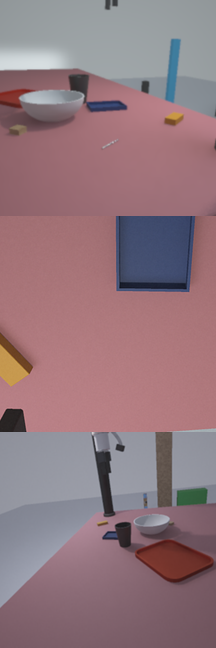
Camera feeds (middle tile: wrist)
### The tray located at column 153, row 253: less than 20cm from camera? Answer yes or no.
No.

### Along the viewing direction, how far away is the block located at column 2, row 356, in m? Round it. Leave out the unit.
0.44

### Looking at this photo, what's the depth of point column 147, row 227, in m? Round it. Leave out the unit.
0.38

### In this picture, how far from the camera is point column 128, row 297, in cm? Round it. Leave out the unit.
41

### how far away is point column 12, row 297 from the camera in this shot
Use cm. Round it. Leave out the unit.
42

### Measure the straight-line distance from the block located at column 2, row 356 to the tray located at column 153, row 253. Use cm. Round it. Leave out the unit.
21

